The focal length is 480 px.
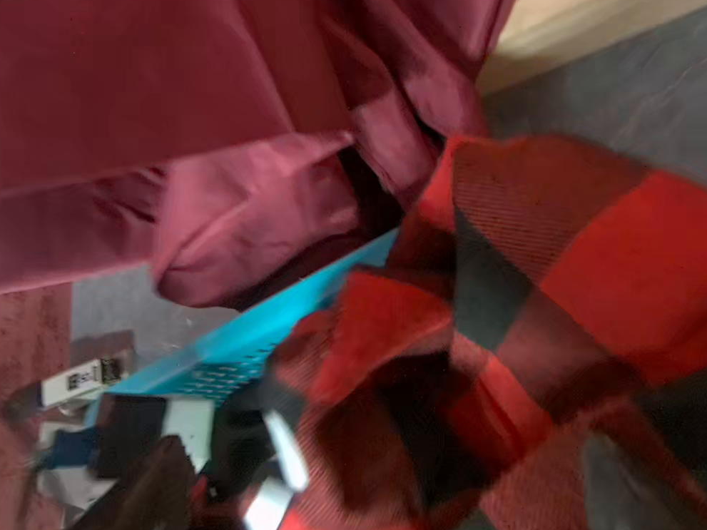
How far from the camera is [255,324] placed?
23.5 centimetres

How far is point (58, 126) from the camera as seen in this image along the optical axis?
0.12m

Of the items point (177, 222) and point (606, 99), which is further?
point (606, 99)

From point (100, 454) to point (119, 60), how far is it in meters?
0.16

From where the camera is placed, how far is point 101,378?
1.597 ft

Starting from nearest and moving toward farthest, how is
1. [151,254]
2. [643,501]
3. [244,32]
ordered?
[643,501] → [244,32] → [151,254]

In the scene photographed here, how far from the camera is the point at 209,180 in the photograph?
0.20 meters

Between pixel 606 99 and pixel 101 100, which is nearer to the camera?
pixel 101 100

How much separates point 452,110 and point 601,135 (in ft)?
0.27

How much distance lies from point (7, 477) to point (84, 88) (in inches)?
25.85

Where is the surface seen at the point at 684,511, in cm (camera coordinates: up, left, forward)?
(-3.2, -4.7, 7.0)

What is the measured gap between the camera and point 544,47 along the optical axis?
0.22 meters

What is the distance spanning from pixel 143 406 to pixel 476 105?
0.645 feet

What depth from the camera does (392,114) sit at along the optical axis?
221 millimetres

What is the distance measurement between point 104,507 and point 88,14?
12.2 cm

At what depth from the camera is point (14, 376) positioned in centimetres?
63.7

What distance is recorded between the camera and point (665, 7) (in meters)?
0.20

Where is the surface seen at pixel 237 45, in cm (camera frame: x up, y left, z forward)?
(6.8, 3.8, 15.3)

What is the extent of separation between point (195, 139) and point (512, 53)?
0.17 metres

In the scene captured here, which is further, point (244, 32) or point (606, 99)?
point (606, 99)

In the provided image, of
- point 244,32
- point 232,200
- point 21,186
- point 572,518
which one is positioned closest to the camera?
point 572,518

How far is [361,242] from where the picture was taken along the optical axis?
23.4cm

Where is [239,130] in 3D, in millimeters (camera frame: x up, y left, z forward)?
(40, 35, 148)
